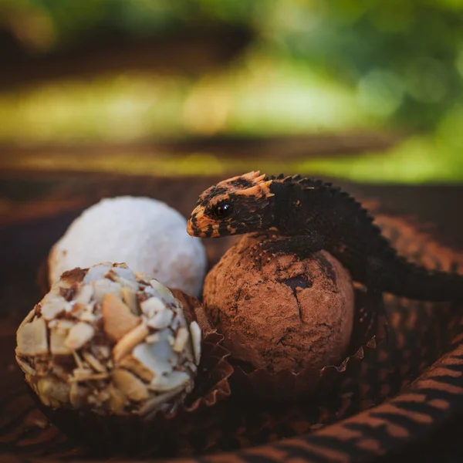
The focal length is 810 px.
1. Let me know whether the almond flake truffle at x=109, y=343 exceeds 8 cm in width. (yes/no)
no
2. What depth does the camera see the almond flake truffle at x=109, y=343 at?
About 15.7 cm from the camera.
